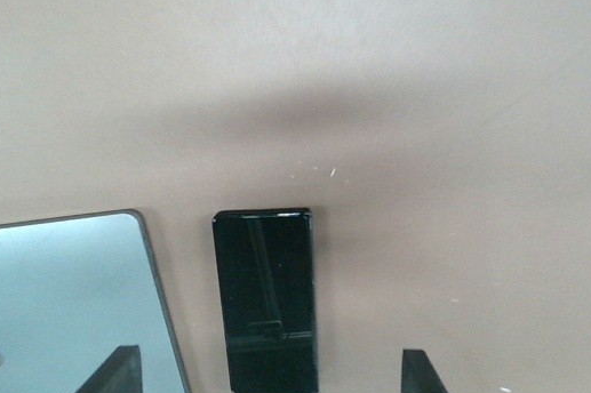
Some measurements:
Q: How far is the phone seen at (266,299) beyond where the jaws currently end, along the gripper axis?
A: 16.8 centimetres from the fingertips.
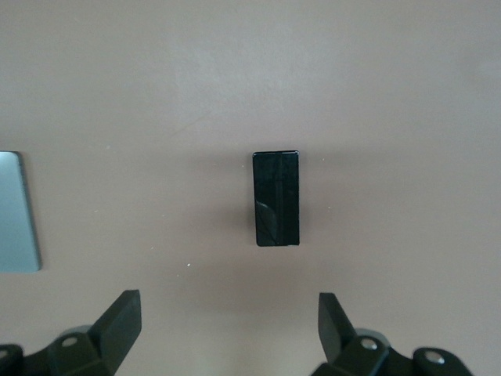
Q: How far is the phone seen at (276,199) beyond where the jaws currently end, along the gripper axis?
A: 32.2 centimetres from the fingertips.
